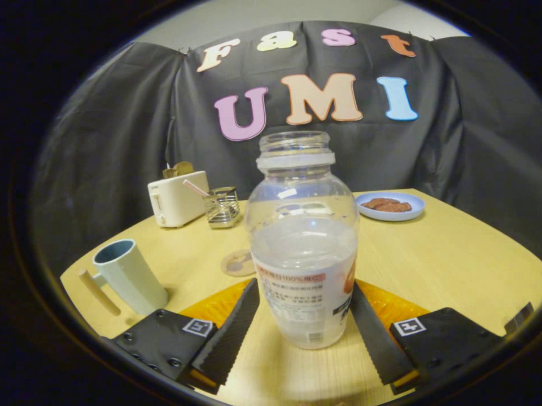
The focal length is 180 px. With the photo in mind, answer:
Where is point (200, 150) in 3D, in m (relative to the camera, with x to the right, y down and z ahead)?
(-0.423, -0.346, 0.984)

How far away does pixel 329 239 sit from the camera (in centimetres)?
8.1

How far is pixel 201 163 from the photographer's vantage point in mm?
1002

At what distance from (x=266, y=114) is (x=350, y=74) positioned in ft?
1.554

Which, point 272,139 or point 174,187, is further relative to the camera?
point 174,187

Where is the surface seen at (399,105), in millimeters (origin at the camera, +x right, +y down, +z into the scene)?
(538, -525, 567)

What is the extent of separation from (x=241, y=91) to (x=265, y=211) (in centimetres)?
101.4

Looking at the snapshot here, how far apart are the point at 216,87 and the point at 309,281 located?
1.193 metres

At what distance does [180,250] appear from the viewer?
14.64 inches

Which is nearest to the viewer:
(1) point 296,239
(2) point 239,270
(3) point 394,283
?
(1) point 296,239

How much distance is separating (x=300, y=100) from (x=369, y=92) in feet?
1.075

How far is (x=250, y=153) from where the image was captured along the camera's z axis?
88.0 cm

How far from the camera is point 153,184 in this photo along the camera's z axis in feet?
1.633

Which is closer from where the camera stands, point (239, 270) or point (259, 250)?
point (259, 250)

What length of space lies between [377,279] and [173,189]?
559 mm

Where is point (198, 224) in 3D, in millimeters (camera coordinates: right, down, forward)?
(-220, 71, 523)

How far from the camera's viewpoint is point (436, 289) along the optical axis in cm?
13.1

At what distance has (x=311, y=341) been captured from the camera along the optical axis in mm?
101

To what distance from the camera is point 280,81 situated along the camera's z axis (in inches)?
28.86

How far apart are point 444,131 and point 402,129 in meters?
0.222

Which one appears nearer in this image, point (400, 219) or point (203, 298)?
point (203, 298)

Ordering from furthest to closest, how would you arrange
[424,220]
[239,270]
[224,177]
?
1. [224,177]
2. [424,220]
3. [239,270]

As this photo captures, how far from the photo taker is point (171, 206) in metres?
0.503
